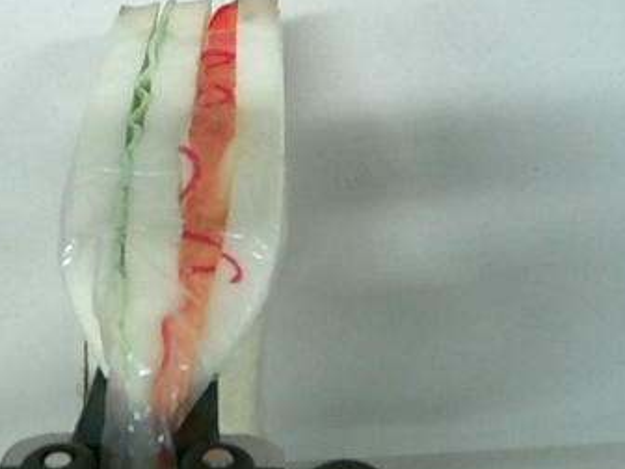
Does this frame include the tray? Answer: No.
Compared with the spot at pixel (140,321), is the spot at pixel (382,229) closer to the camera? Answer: No.
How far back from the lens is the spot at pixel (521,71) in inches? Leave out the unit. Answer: 10.0
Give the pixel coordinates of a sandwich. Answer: (177,192)
